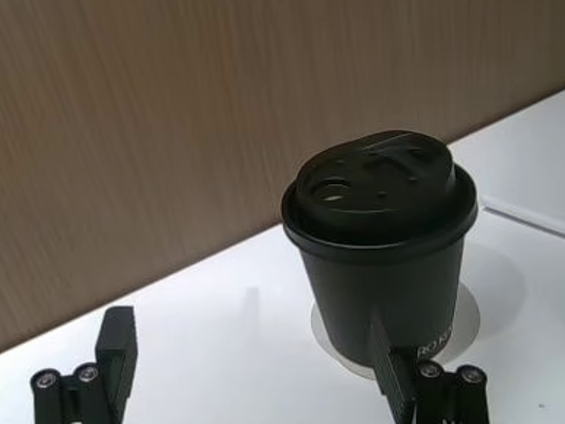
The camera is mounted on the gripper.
Query: Report the depth value at the spot at pixel (x=339, y=192). In centimetres, please.
Result: 25.6 centimeters.
Query: How far away does the spot at pixel (x=118, y=190) sit from the point where this was shot (centimetres)?
Result: 37.0 centimeters.
Query: How distant is the spot at pixel (x=246, y=192) from the spot at pixel (x=118, y=190) (centimetres)?
Result: 9.6 centimeters.
Query: How far into the scene is the spot at pixel (x=95, y=222), counting from the camera (centimetres)?
Result: 37.0 centimeters.
Query: What's the camera-distance offset of the spot at pixel (x=479, y=250) beyond the spot at pixel (x=498, y=404) (centimetres)?
Result: 9.8 centimeters.
Query: Q: distance between the spot at pixel (x=479, y=250) and the spot at pixel (x=336, y=85) (centimetres)?
Result: 15.3 centimeters.
Query: Please report the distance between the lens and the spot at pixel (x=336, y=85). In centimetres, please.
Result: 42.5 centimeters.
